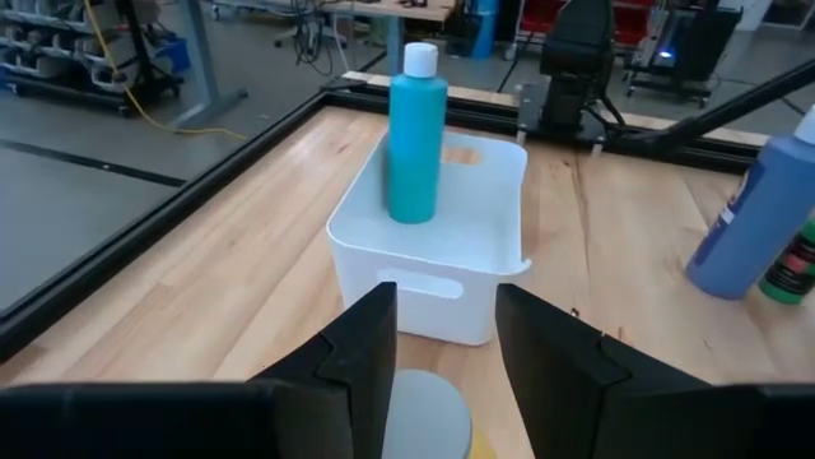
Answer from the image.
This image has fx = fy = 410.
[request] In a horizontally mirrored copy of this shot, the green paint bottle @ (x=787, y=281) sits on which side of the white cap @ (x=420, y=51), left or right?
[reply] Left
[request] With a horizontal ruler's zero at the left edge of the photo, which has the larger reading, the green paint bottle @ (x=787, y=281) or the teal bottle @ (x=417, y=87)?
[reply] The green paint bottle
